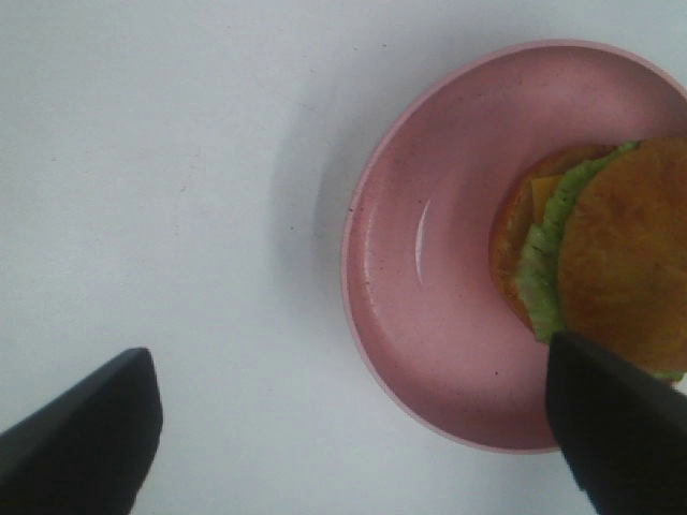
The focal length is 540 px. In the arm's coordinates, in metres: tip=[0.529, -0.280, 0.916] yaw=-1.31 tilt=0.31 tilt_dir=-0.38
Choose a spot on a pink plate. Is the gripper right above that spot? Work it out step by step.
Pink plate: pixel (429, 302)
Where the gripper would land: (282, 269)
Gap right in the picture ≈ 0.072 m
Gap up in the picture ≈ -0.017 m
Picture right, in the arm's axes = (cos(yaw), sin(yaw)) = (cos(-1.31), sin(-1.31)) = (0.258, -0.966)
Picture up, in the arm's axes = (-sin(yaw), cos(yaw)) = (0.966, 0.258)
Move = gap right · picture right + gap up · picture up = 0.072 · (0.258, -0.966) + (-0.017) · (0.966, 0.258) = (0.002, -0.074) m
Target = tip + move = (0.529, -0.280) + (0.002, -0.074) = (0.531, -0.354) m
Distance to move = √(0.002² + (-0.074)²) = 0.074 m
Lined up (within 0.02 m)? 0.074 ≥ 0.02, so no
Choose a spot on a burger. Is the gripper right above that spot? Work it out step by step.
Burger: pixel (612, 247)
Where the gripper would land: (282, 269)
Gap right in the picture ≈ 0.117 m
Gap up in the picture ≈ 0.019 m
Picture right, in the arm's axes = (cos(yaw), sin(yaw)) = (cos(-1.31), sin(-1.31)) = (0.258, -0.966)
Picture up, in the arm's axes = (-sin(yaw), cos(yaw)) = (0.966, 0.258)
Move = gap right · picture right + gap up · picture up = 0.117 · (0.258, -0.966) + 0.019 · (0.966, 0.258) = (0.049, -0.108) m
Target = tip + move = (0.529, -0.280) + (0.049, -0.108) = (0.578, -0.388) m
Distance to move = √(0.049² + (-0.108)²) = 0.119 m
Lined up (within 0.02 m)? 0.119 ≥ 0.02, so no
